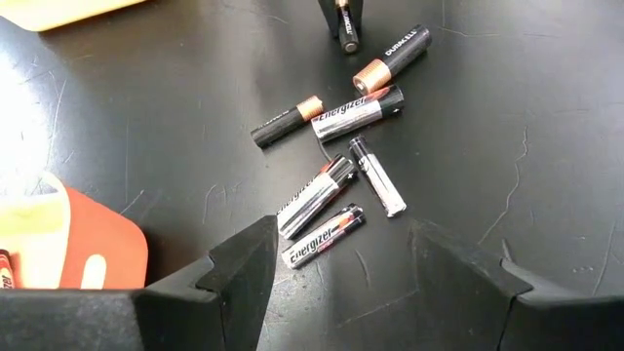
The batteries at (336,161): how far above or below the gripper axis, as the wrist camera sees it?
Up by 0.9 cm
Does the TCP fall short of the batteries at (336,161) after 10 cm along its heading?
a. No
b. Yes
a.
